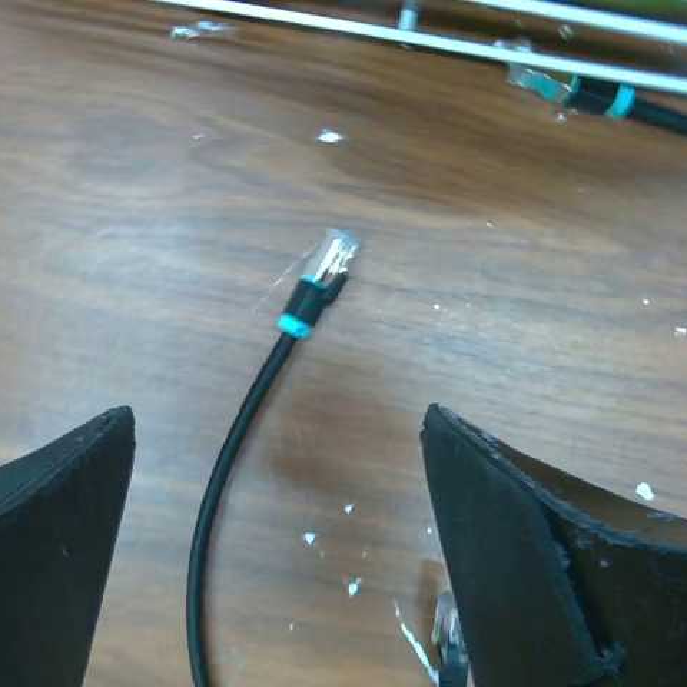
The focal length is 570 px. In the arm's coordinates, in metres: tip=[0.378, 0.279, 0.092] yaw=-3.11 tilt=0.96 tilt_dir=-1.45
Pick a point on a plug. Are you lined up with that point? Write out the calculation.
Plug: at (329, 265)
Going straight down, the gripper lands at: (301, 411)
Gap right in the image ≈ 0.012 m
Gap up in the image ≈ 0.058 m
Image right, in the arm's axes = (cos(yaw), sin(yaw)) = (cos(-3.11), sin(-3.11)) = (-1.000, -0.032)
Image up, in the arm's axes = (-sin(yaw), cos(yaw)) = (0.032, -1.000)
Move = gap right * image right + gap up * image up = 0.012 * (-1.000, -0.032) + 0.058 * (0.032, -1.000) = (-0.010, -0.058) m
Goal = tip + move = (0.378, 0.279) + (-0.010, -0.058) = (0.368, 0.221) m
Length of the move = sqrt((-0.010)^2 + (-0.058)^2) = 0.059 m
Lined up (within 0.02 m)? 0.059 >= 0.02, so no
